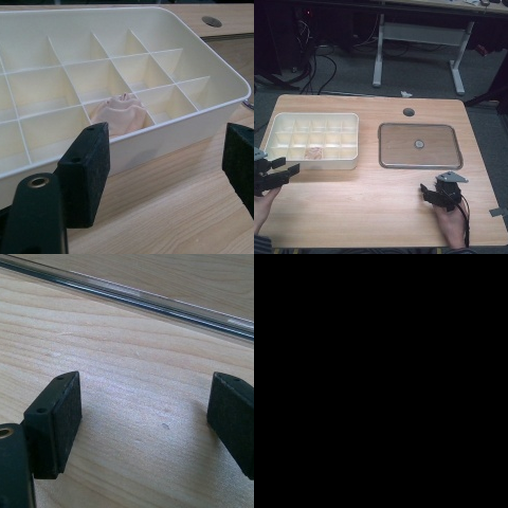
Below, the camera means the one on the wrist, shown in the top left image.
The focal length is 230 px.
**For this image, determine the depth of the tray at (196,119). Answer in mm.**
212 mm

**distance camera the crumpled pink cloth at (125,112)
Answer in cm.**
21.6 cm

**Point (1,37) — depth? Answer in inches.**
10.6 in

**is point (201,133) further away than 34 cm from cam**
No

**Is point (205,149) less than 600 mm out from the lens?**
Yes

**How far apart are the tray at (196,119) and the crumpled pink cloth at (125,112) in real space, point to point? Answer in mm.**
67 mm

